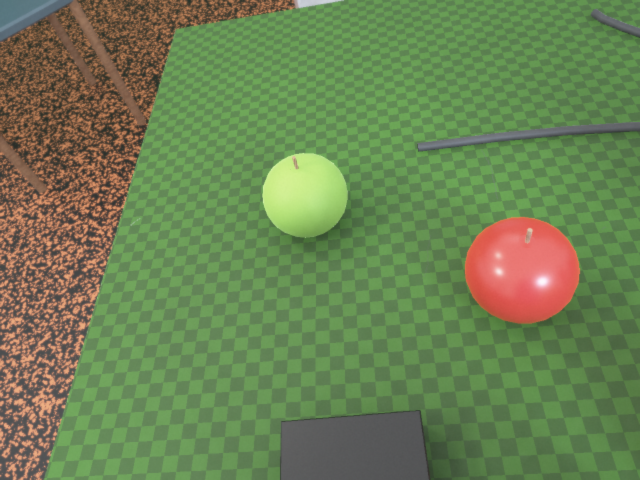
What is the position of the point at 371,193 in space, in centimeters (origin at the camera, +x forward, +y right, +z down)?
(39.1, 3.9, -3.5)

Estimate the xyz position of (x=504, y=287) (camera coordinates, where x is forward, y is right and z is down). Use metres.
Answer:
(0.275, 0.099, 0.025)

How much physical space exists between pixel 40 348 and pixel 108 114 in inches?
34.88

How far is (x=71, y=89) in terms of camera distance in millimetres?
1928

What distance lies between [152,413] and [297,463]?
0.108 m

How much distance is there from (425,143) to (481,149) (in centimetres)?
4.3

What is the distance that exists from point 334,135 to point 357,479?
0.277m

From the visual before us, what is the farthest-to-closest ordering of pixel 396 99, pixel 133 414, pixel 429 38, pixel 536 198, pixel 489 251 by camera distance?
pixel 429 38
pixel 396 99
pixel 536 198
pixel 133 414
pixel 489 251

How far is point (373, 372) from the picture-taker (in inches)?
12.09

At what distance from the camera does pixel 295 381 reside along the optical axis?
312 mm

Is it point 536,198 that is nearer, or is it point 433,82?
point 536,198

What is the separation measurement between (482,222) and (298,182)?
13.2 centimetres

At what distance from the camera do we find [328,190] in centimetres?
33.9

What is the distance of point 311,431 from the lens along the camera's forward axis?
0.883ft

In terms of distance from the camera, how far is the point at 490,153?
0.394 m

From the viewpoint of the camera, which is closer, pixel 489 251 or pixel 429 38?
pixel 489 251

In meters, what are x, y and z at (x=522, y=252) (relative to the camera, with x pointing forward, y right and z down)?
(0.273, 0.108, 0.007)

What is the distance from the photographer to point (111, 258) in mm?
398

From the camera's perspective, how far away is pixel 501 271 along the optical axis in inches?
10.83

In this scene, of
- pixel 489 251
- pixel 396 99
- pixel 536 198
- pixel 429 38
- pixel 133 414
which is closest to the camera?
pixel 489 251

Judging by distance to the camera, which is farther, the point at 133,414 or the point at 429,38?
the point at 429,38

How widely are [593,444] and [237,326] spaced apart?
0.216 m

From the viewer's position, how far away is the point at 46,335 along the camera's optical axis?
127.7 cm
